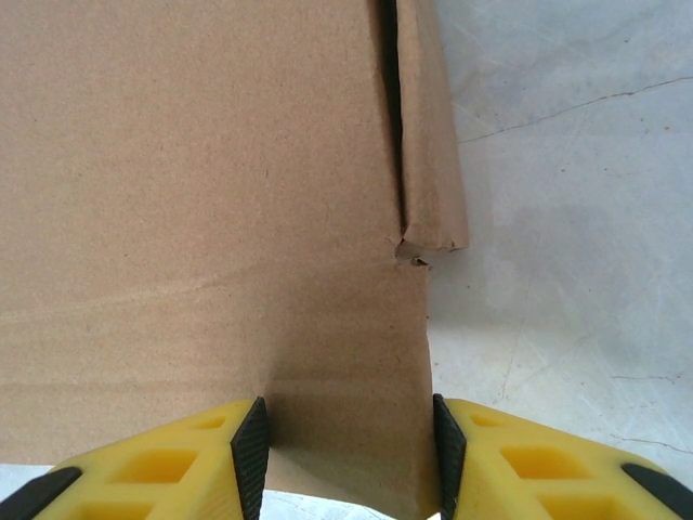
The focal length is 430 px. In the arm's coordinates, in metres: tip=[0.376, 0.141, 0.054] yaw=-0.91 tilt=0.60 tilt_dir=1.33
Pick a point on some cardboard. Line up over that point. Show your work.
Cardboard: at (218, 190)
Going straight down, the gripper lands at: (348, 422)
Error right in the picture ≈ -0.037 m
Error up in the picture ≈ 0.054 m
Picture right, in the arm's axes = (cos(yaw), sin(yaw)) = (cos(-0.91), sin(-0.91)) = (0.614, -0.790)
Picture up, in the arm's axes = (-sin(yaw), cos(yaw)) = (0.790, 0.614)
Move = error right × picture right + error up × picture up = -0.037 × (0.614, -0.790) + 0.054 × (0.790, 0.614) = (0.020, 0.062) m
New position = tip + move = (0.376, 0.141) + (0.020, 0.062) = (0.396, 0.203) m
Length of the move = √(0.020² + 0.062²) = 0.065 m
Lined up already (within 0.02 m)? 0.065 ≥ 0.02, so no
